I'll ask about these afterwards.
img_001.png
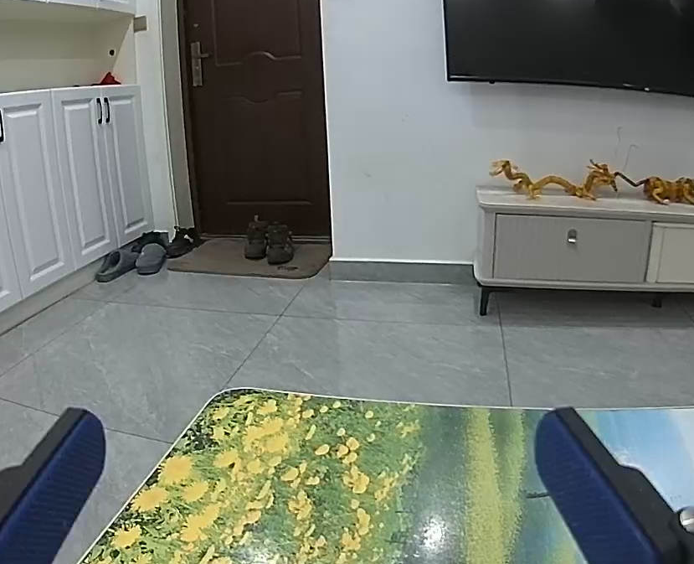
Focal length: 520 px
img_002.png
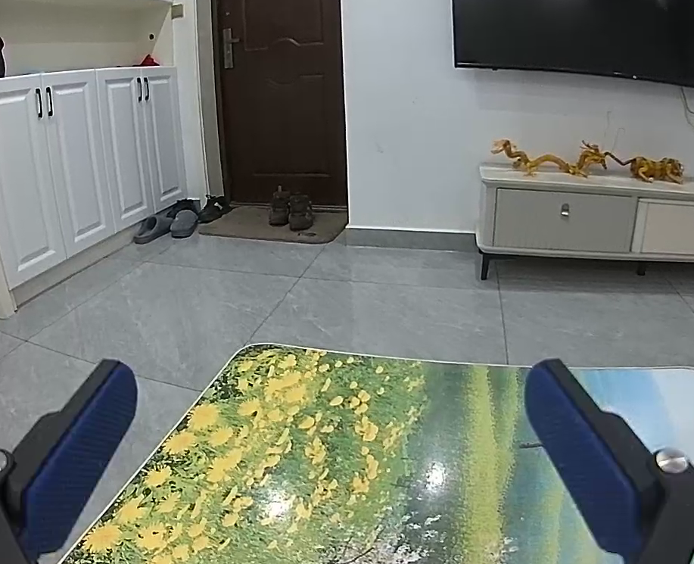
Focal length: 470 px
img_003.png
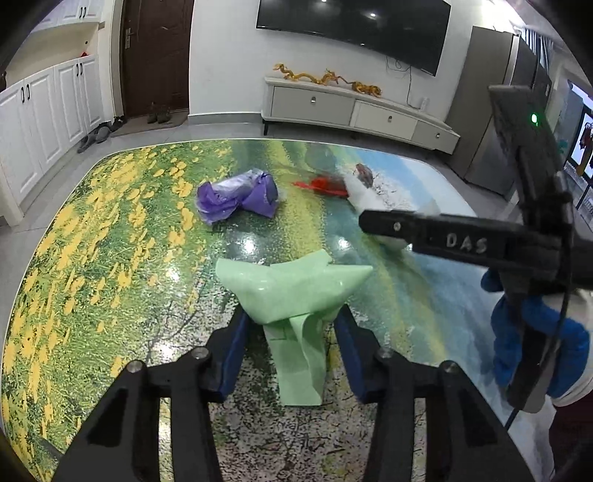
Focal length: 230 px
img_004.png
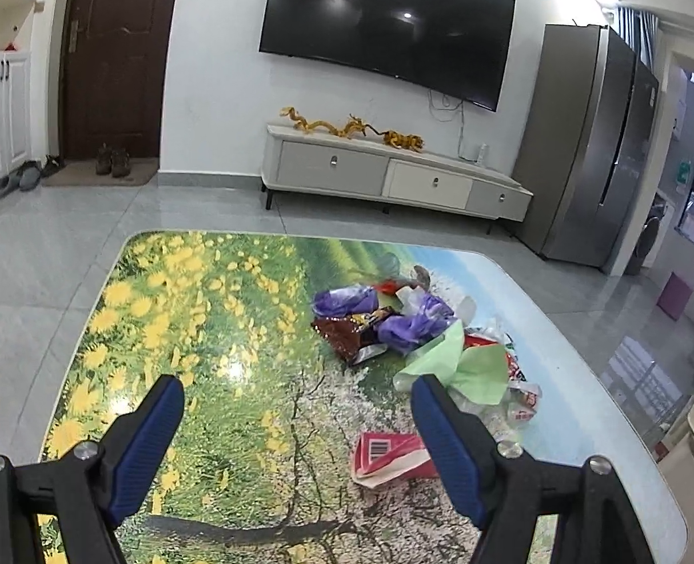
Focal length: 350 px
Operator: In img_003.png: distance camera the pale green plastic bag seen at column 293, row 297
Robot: Roughly 0.3 feet.
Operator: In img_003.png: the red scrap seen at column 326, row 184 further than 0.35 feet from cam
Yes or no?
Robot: Yes.
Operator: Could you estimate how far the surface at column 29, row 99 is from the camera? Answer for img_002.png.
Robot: Roughly 4.8 feet.
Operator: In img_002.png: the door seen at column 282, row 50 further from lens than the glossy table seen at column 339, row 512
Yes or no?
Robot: Yes.
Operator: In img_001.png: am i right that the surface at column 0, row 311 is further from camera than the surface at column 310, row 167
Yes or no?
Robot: No.
